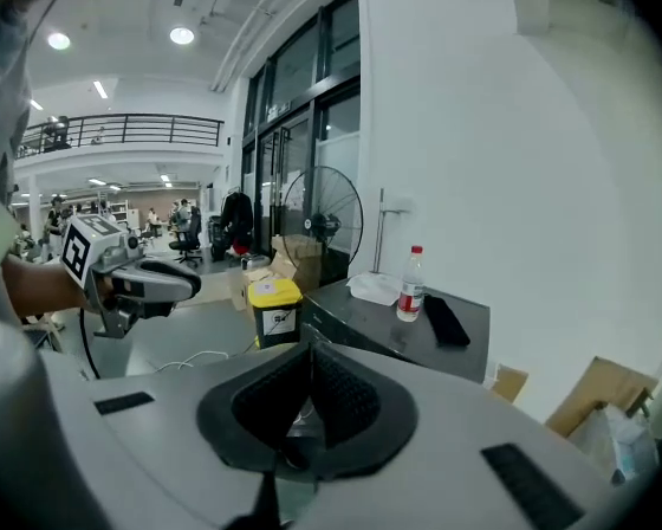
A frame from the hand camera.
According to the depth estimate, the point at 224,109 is 3.70 metres from the camera.
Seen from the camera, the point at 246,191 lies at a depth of 3.63 metres.
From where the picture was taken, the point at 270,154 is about 2.68 metres away.
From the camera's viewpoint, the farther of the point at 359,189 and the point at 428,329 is the point at 359,189.
